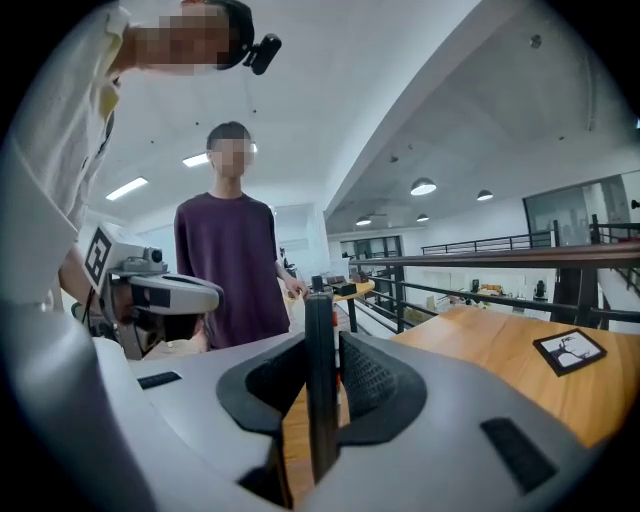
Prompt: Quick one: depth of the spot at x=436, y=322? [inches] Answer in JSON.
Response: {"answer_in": 19.4}

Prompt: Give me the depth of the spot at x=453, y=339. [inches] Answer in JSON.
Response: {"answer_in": 14.2}

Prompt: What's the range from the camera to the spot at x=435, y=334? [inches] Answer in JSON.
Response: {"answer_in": 16.6}

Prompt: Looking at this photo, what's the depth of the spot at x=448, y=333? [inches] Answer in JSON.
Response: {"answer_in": 15.7}

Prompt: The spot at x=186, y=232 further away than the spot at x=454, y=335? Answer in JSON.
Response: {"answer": true}

